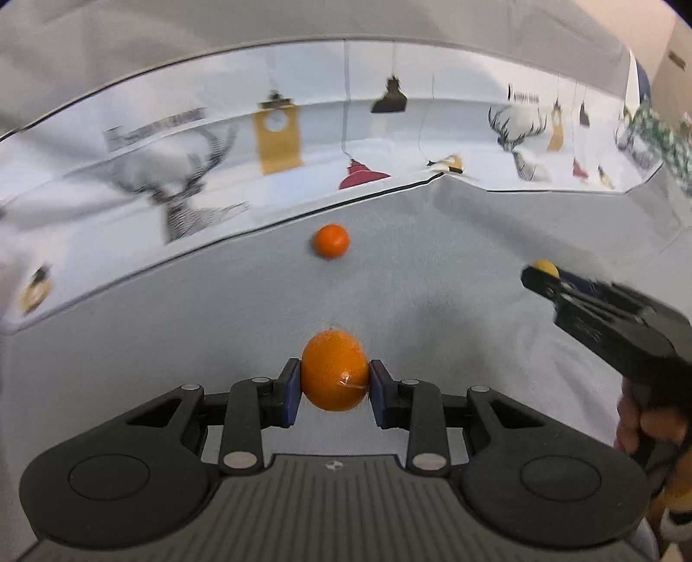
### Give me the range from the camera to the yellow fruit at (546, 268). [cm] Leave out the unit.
22.9

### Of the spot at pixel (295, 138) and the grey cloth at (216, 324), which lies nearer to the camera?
grey cloth at (216, 324)

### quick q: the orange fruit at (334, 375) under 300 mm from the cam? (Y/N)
Y

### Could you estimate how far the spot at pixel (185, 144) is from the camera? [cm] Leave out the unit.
35.0

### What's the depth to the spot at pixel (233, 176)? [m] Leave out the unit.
0.412

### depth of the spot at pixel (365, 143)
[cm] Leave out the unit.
45.7

